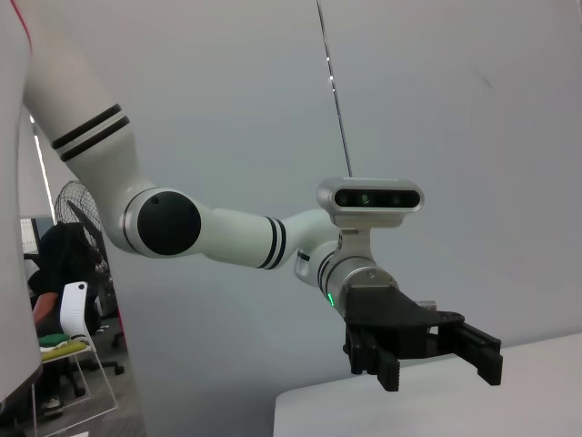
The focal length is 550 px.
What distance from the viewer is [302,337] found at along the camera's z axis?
2.947ft

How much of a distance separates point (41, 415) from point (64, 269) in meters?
0.876

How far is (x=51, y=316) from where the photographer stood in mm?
3457

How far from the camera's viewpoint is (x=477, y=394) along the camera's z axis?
0.740 m

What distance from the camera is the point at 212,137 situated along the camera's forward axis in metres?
0.866

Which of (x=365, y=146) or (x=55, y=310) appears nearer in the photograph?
(x=365, y=146)

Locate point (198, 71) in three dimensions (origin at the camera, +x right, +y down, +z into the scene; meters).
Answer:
(-0.153, -0.230, 0.858)

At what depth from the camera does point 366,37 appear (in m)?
0.867

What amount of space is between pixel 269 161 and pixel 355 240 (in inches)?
13.45

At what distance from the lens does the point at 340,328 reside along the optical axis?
90.0 cm

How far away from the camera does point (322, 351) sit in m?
0.901

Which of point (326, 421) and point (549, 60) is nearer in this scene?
point (326, 421)

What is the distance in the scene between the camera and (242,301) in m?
0.891

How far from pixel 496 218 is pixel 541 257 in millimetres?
98

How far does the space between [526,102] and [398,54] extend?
0.217 m

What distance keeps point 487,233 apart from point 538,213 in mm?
87

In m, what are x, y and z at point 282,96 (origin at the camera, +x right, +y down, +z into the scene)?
(-0.023, -0.193, 0.866)

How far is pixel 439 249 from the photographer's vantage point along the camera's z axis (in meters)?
0.897

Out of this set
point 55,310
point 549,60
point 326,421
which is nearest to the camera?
point 326,421

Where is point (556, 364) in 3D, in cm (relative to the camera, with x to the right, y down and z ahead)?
(37.0, 20.6, 79.2)

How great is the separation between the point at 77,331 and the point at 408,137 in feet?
9.883

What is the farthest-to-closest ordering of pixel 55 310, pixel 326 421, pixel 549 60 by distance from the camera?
pixel 55 310 > pixel 549 60 > pixel 326 421

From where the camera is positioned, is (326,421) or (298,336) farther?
(298,336)
